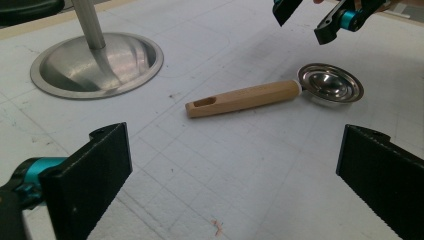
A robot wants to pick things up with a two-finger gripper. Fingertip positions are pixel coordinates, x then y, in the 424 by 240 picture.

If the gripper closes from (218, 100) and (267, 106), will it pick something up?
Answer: No

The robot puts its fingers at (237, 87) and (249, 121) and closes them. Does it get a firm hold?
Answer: Yes

